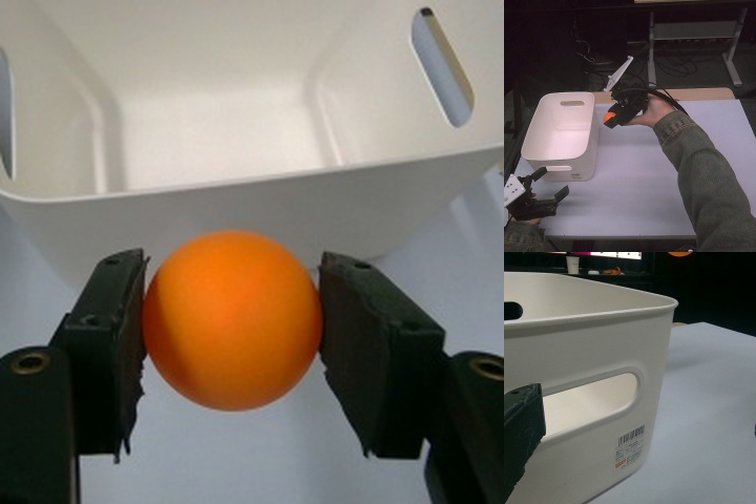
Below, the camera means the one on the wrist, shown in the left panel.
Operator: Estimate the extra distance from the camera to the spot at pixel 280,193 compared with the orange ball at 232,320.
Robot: About 0.114 m further away.
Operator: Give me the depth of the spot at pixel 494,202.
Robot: It's 0.386 m away.
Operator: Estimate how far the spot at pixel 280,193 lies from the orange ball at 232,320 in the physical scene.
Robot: roughly 0.121 m
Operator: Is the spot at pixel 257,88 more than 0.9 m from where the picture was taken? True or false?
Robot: false
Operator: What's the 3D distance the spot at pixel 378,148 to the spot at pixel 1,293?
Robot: About 0.287 m, straight-line.
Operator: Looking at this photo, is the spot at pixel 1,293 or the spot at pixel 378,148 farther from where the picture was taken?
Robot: The spot at pixel 378,148 is further away.
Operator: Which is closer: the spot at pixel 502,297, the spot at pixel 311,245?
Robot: The closer one is the spot at pixel 311,245.
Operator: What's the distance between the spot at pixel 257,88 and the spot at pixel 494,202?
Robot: They're about 0.207 m apart.
